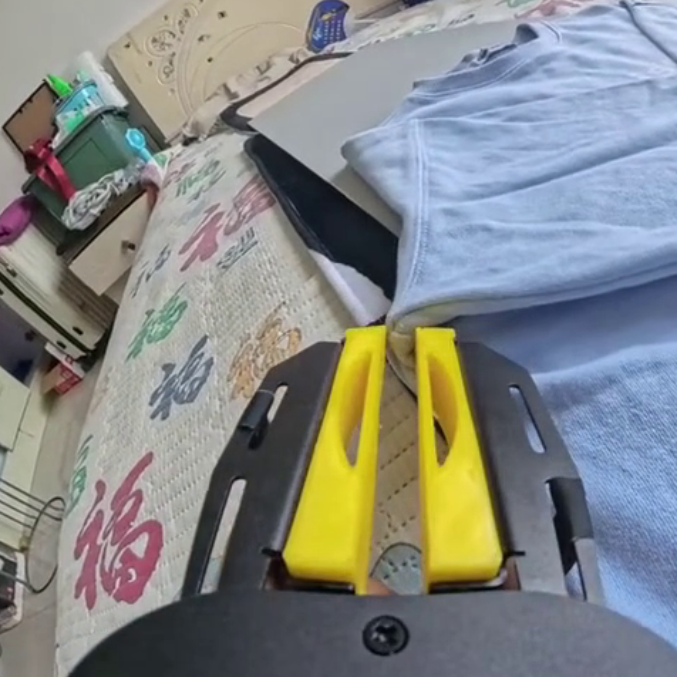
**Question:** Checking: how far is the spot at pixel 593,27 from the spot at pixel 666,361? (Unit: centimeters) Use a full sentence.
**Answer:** The real-world distance between the spot at pixel 593,27 and the spot at pixel 666,361 is approximately 46.1 cm.

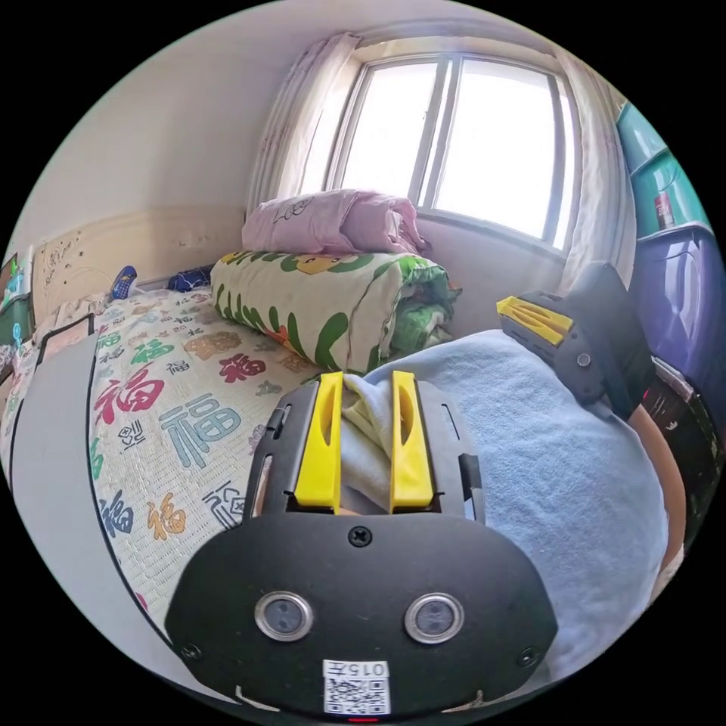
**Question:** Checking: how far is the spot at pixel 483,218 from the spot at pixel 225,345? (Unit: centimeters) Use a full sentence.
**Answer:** The real-world distance between the spot at pixel 483,218 and the spot at pixel 225,345 is approximately 119.5 cm.

